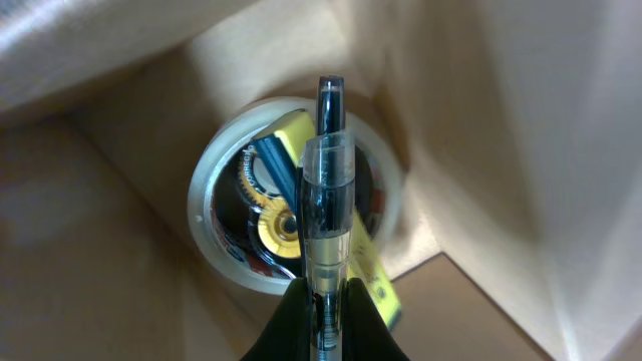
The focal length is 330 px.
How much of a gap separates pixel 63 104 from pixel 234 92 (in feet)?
0.22

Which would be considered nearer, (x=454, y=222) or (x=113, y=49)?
(x=113, y=49)

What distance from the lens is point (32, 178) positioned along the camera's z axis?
0.11 m

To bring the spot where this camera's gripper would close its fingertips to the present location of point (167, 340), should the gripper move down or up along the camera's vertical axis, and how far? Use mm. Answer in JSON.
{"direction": "down", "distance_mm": 29}

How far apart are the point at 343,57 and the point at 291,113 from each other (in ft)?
0.20

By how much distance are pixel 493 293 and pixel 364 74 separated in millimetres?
130

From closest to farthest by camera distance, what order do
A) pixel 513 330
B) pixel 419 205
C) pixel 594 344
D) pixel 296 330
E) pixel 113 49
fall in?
pixel 296 330
pixel 113 49
pixel 594 344
pixel 513 330
pixel 419 205

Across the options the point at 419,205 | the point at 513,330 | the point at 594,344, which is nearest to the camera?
the point at 594,344

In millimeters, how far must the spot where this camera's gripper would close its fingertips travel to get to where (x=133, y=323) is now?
73

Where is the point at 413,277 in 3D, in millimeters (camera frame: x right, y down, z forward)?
(58, 61, 207)

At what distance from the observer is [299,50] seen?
0.512ft

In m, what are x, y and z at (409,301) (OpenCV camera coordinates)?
(0.051, 0.071, 0.192)

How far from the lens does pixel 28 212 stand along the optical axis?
0.10 m

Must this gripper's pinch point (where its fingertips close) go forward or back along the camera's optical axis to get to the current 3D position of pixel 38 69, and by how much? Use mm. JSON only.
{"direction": "back", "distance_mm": 20}

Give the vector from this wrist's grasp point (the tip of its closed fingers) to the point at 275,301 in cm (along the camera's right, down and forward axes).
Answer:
(-3.0, 4.3, 11.2)

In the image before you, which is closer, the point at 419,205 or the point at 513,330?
the point at 513,330

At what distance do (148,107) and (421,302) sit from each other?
0.579 feet

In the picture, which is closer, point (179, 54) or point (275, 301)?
point (179, 54)

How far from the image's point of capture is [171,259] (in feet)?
0.54

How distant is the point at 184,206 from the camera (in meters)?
0.17

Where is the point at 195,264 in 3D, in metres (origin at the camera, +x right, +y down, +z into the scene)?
(-0.072, 0.047, 0.182)

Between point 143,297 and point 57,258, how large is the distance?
0.04 m

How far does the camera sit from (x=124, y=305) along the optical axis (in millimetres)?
117

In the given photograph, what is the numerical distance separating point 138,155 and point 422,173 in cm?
14.3

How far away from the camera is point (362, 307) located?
0.07 meters

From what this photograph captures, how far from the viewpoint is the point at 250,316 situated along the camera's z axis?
0.21m

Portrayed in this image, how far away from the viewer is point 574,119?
0.08 metres
